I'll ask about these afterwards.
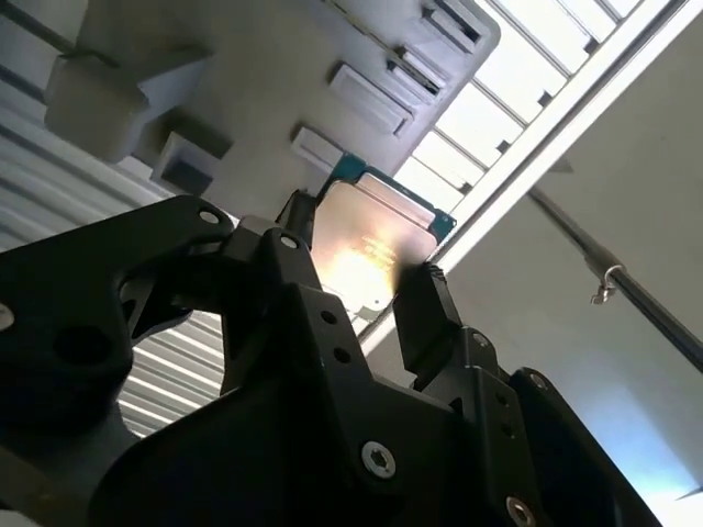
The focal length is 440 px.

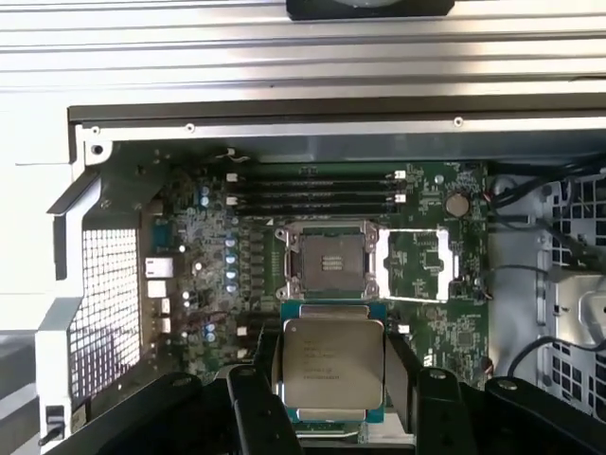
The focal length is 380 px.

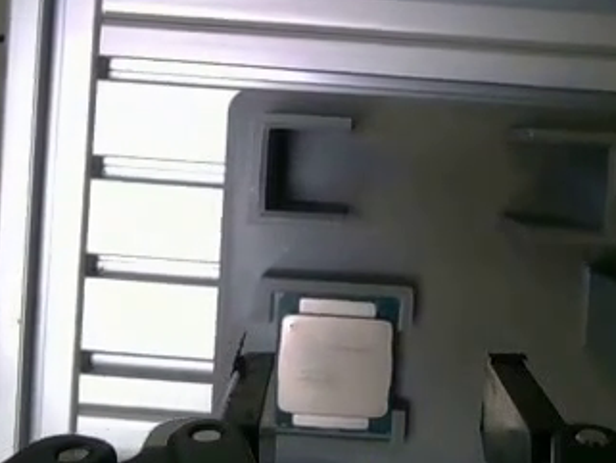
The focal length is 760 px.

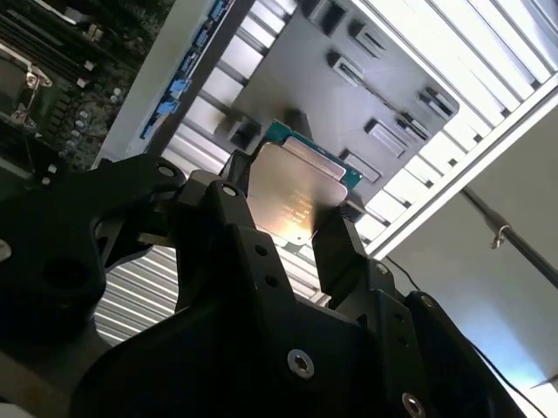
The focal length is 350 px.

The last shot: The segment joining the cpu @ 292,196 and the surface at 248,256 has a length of 6.7 centimetres.
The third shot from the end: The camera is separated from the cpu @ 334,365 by 15.9 centimetres.
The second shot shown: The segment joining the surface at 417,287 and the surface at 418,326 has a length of 3.6 centimetres.
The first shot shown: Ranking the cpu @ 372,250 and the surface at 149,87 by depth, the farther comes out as the surface at 149,87.
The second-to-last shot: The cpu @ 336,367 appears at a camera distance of 29.0 centimetres.
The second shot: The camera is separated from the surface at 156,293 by 31.9 centimetres.
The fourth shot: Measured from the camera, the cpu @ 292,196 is 14.6 centimetres away.
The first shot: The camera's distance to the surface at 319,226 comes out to 14.0 centimetres.
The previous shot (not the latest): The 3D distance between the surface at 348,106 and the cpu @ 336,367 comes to 9.9 centimetres.
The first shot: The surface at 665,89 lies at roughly 108.8 centimetres from the camera.
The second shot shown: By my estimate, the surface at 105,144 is 19.8 centimetres from the camera.
